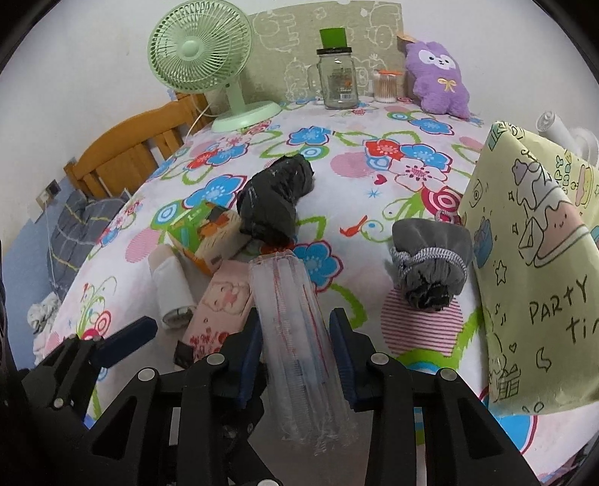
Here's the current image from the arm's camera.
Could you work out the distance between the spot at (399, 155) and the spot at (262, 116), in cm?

32.9 cm

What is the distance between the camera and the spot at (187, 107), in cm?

53.9 cm

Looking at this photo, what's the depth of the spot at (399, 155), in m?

0.260 m

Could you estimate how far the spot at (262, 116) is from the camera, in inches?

17.9 in

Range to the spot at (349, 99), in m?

0.407 m

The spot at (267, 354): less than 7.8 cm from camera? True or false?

false

